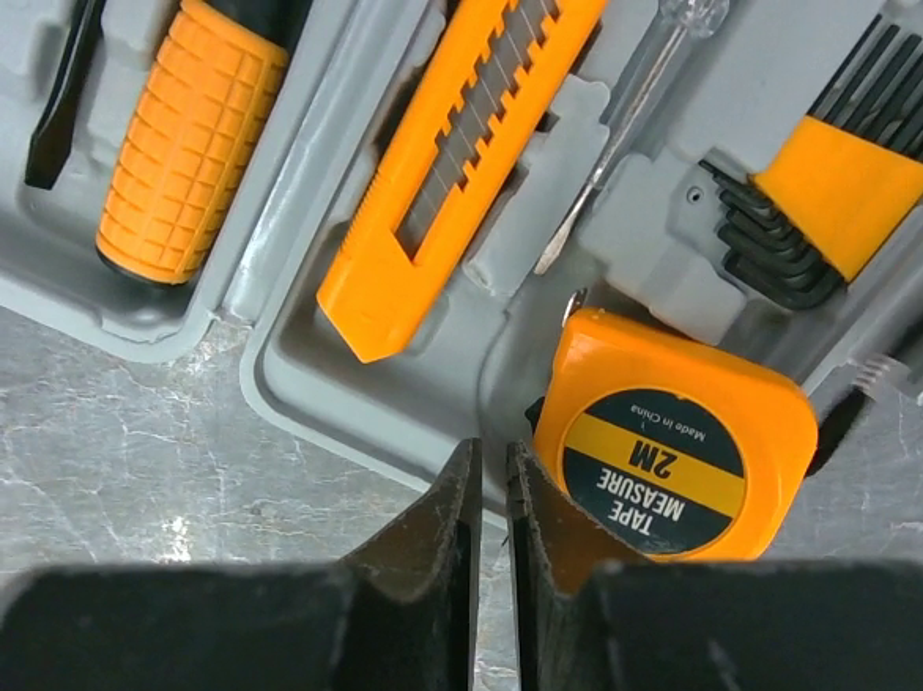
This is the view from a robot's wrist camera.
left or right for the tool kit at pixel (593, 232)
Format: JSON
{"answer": "right"}
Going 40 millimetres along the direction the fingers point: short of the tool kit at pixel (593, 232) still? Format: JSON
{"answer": false}
